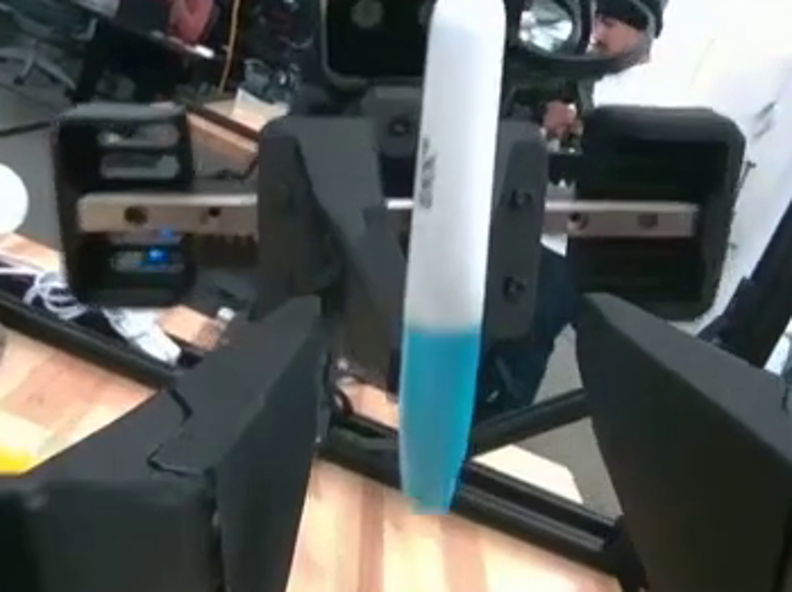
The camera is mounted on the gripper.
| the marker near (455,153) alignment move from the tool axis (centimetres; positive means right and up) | [-0.1, 2.8] |
